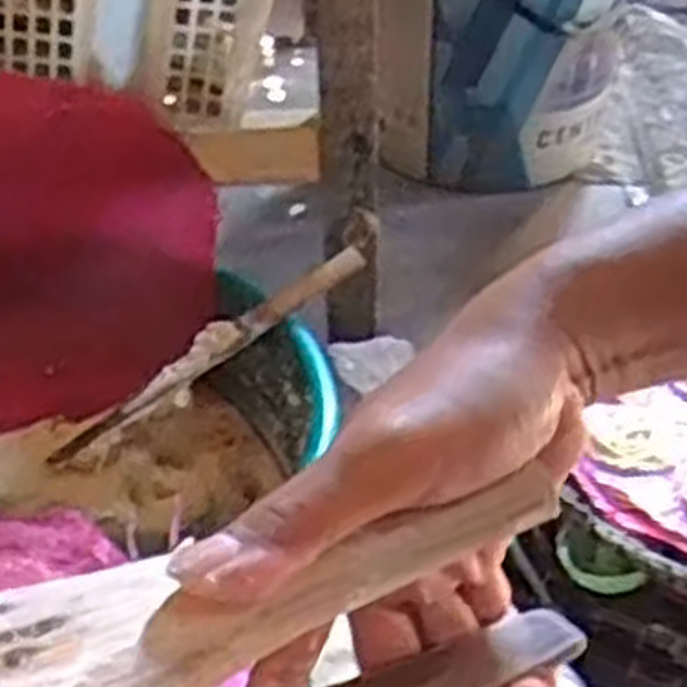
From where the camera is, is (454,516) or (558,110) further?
(558,110)

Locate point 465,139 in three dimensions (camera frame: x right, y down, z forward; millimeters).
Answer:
(138, -233, 1370)

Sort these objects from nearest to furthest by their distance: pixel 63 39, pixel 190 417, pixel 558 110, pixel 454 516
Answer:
pixel 454 516 → pixel 63 39 → pixel 190 417 → pixel 558 110

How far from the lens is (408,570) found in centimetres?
31.1

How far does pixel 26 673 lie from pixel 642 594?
547 mm

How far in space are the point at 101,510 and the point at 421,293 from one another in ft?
1.638

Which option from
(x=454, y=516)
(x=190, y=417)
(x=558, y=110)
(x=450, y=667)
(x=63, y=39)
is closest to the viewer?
(x=454, y=516)

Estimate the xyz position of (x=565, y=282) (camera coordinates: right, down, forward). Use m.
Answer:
(0.062, -0.017, 0.337)

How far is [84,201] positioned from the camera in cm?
88.9

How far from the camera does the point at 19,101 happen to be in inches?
33.45

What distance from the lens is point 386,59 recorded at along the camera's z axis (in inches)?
51.17

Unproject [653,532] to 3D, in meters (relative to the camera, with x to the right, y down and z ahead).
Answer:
(0.194, 0.119, 0.752)

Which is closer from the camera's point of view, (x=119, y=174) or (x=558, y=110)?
(x=119, y=174)

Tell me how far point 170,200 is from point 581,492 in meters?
0.382

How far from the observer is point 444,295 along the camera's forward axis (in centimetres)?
125.5

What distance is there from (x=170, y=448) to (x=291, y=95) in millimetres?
852

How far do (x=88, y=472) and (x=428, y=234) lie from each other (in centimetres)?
72.4

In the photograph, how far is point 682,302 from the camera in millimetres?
346

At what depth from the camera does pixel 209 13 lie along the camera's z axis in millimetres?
835

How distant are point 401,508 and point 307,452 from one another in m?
0.491

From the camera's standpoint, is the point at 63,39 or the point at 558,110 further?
the point at 558,110

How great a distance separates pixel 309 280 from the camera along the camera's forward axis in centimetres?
88.3

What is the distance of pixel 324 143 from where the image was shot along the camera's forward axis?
3.002 ft
